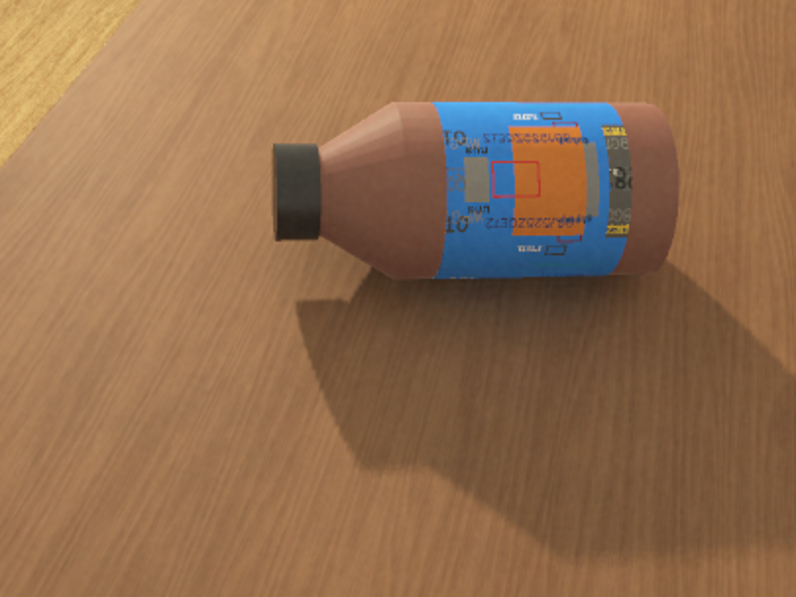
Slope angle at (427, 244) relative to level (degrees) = 87
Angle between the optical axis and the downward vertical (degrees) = 47
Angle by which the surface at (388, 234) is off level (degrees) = 84
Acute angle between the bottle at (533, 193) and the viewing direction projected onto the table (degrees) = 78
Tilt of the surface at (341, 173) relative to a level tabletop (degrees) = 44
